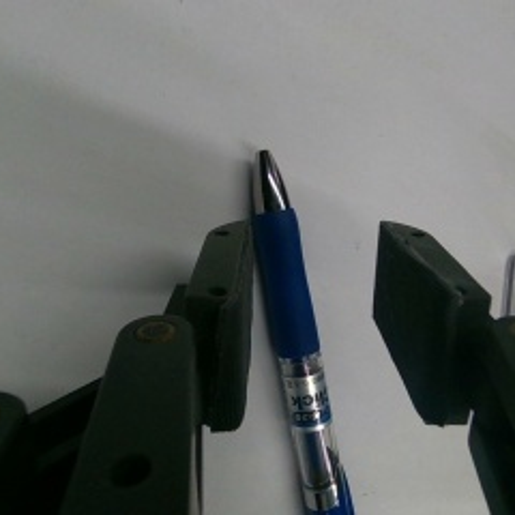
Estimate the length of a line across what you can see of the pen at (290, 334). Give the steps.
Physical size: about 1.2 cm
Edges: (271, 339), (315, 330)
Size in pixels = sqrt((315 - 271)^2 + (339 - 330)^2) = 45 px
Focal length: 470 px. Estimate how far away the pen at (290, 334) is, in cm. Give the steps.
Distance = focal length * physical size / size in pixels = 470 * 1.2 / 45 = 12.5 cm
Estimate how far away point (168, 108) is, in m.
0.116
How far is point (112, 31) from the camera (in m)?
0.108
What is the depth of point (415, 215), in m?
0.167
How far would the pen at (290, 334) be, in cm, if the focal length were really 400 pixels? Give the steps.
Distance = focal length * physical size / size in pixels = 400 * 1.2 / 45 = 10.7 cm
